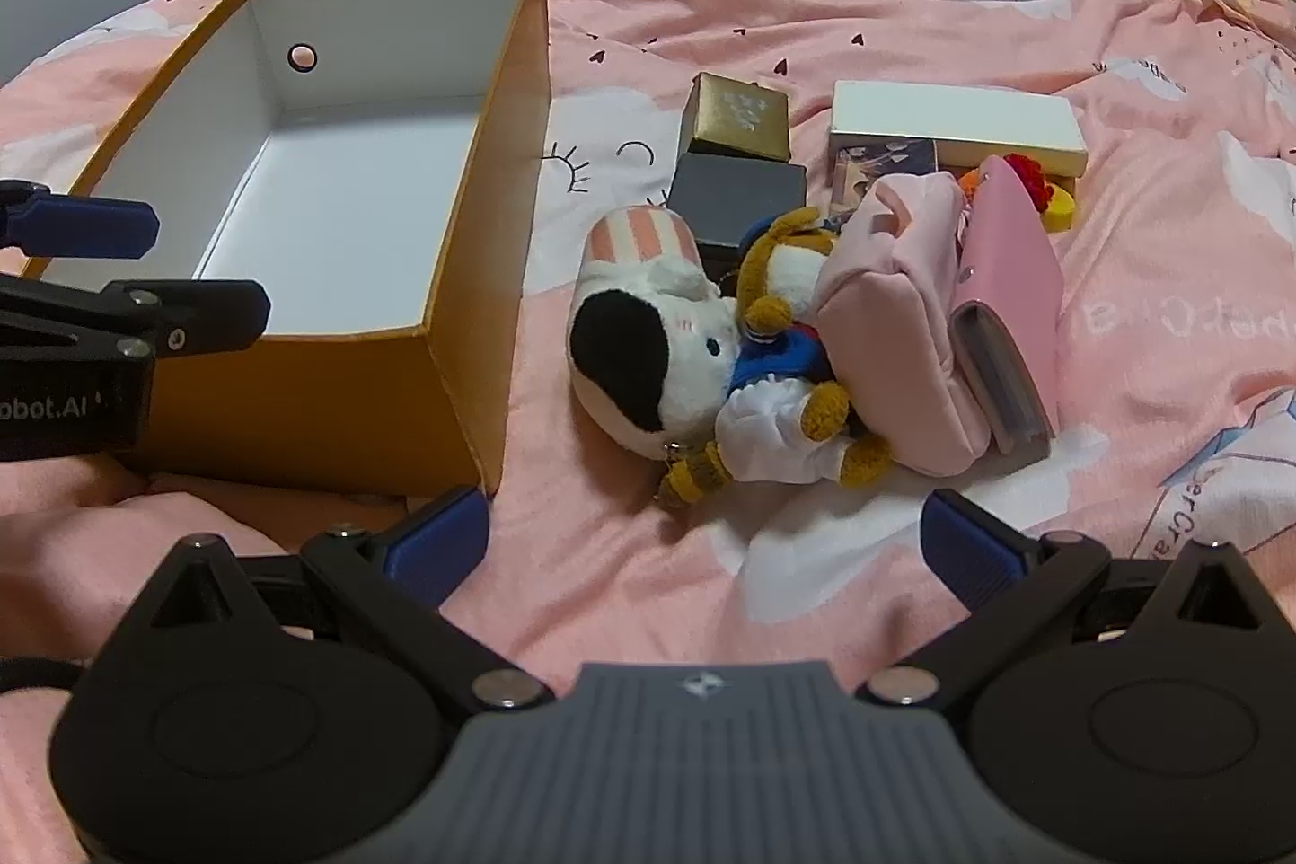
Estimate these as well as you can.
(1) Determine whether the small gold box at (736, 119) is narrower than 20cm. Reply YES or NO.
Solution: YES
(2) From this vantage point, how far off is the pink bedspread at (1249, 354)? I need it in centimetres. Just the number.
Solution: 20.1
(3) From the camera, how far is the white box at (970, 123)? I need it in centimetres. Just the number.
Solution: 36.0
